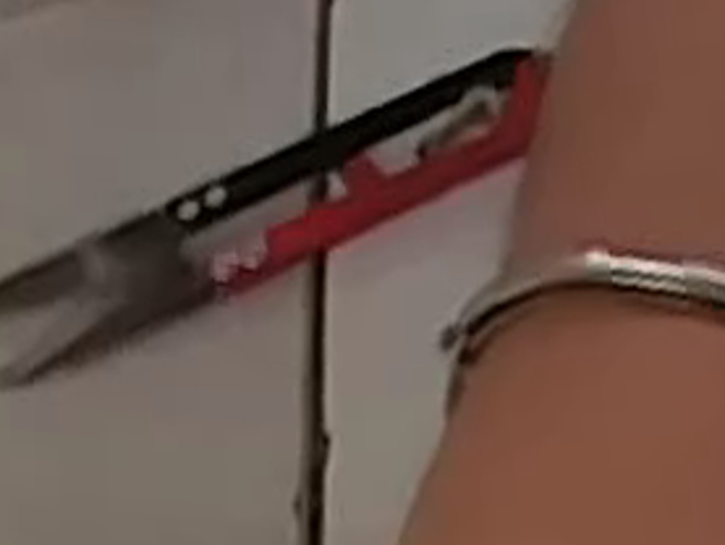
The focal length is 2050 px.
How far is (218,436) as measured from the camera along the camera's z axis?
0.313 metres

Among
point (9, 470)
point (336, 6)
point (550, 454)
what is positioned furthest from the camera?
point (336, 6)

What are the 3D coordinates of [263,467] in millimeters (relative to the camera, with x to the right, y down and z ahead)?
(-15, 29, 310)

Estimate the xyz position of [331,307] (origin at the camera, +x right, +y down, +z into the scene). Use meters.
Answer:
(-0.005, 0.006, 0.327)

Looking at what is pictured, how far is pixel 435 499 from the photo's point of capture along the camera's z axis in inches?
10.00

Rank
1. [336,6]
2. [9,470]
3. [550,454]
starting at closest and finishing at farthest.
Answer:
[550,454], [9,470], [336,6]

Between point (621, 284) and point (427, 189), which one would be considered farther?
point (427, 189)

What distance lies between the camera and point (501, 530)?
0.780 feet

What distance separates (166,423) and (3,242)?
0.159 feet

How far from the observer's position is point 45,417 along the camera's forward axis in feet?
1.038

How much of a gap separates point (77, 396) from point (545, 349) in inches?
3.74

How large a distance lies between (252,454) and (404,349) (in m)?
0.031

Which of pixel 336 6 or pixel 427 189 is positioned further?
pixel 336 6

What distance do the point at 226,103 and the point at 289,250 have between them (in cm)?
5.2

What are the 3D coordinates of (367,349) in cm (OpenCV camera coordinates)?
(0.1, 1.2, 32.5)

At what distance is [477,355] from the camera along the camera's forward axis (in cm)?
26.4

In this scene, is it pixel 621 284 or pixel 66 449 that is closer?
pixel 621 284

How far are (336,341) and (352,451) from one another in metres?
0.019

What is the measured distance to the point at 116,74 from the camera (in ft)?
1.202

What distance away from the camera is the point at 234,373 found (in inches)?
12.60

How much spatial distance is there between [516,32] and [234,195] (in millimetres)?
70

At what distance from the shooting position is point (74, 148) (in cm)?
35.5

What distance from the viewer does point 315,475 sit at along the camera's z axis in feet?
1.020
